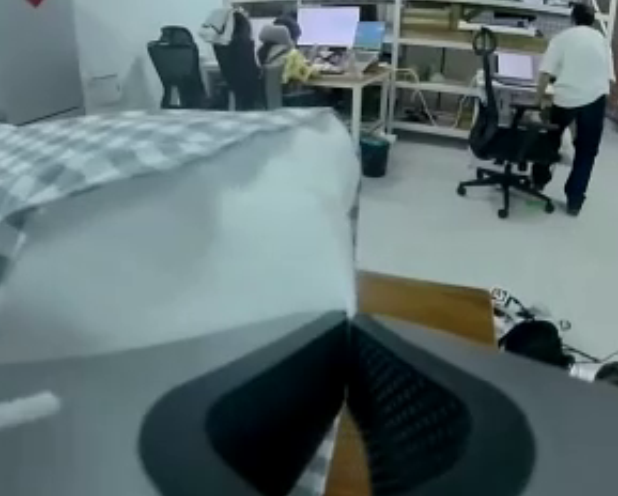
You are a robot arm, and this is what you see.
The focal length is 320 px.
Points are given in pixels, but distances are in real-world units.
The distance separating point (356, 75) and point (495, 193) is roughly 1.25 m.
The straight-line distance between point (159, 101) and point (516, 31) is 2.95 m.
Between point (546, 229) and point (238, 22), the distance is 2.11 m.
The estimated depth of point (238, 22) from the camera is 1.48 m.
The distance from the camera to point (159, 101) is 2.38 m.
